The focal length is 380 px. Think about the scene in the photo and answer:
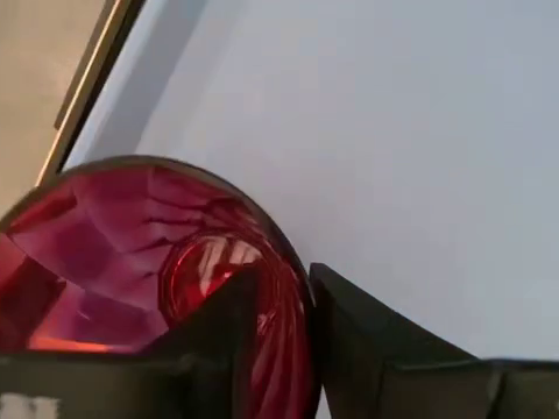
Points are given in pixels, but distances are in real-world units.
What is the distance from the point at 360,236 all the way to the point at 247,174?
64mm

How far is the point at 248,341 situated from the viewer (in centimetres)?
7.2

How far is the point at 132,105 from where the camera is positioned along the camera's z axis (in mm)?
189

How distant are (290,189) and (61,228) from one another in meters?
0.112

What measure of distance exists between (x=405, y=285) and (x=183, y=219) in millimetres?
122

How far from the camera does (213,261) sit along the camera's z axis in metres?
0.101

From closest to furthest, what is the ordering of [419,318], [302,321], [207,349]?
1. [207,349]
2. [302,321]
3. [419,318]

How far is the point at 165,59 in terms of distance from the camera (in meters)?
0.193

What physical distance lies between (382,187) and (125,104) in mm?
135

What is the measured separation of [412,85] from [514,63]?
46 millimetres

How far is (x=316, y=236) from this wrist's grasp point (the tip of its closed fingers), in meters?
0.079

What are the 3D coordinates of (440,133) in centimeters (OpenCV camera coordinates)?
(7.6, -3.6, 18.6)

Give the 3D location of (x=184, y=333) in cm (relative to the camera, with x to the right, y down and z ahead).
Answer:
(-1.6, 2.1, 6.2)

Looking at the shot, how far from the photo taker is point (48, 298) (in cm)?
9.7

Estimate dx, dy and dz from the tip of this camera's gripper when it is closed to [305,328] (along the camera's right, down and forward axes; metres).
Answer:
(0.006, 0.009, -0.017)

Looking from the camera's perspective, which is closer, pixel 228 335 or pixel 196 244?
pixel 228 335

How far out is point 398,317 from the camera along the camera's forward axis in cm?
7.3

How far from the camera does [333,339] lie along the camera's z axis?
8.0 centimetres

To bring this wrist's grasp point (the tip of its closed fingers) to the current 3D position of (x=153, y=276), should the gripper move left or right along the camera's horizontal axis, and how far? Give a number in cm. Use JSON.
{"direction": "left", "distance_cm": 3.5}

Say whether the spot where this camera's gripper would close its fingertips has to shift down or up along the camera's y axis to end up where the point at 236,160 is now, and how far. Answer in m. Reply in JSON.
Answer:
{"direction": "up", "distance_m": 0.045}

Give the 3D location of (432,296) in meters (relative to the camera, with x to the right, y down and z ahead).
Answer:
(0.071, 0.041, 0.182)

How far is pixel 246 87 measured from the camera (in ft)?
0.635

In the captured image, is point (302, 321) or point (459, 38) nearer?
point (302, 321)

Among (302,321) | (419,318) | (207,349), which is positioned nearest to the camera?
(207,349)

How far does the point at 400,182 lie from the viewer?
18.6 centimetres

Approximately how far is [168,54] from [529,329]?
0.717 ft

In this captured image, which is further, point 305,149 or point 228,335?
point 305,149
